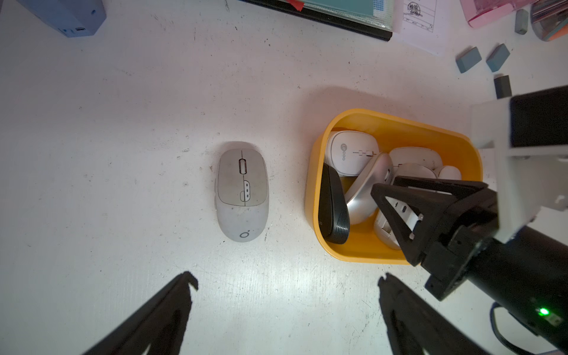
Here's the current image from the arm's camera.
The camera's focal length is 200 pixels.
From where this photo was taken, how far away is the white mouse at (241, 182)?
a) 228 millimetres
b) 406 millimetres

a)

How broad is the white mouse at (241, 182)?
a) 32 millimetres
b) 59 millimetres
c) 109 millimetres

b)

